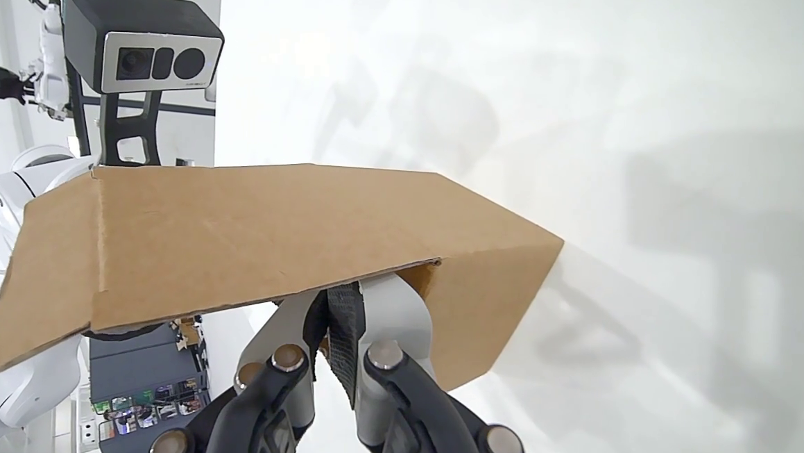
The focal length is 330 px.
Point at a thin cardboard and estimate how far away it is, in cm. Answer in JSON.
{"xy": [121, 247], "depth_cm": 7.7}
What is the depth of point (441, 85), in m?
0.179
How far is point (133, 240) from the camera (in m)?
0.080
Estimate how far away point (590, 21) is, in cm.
11.5
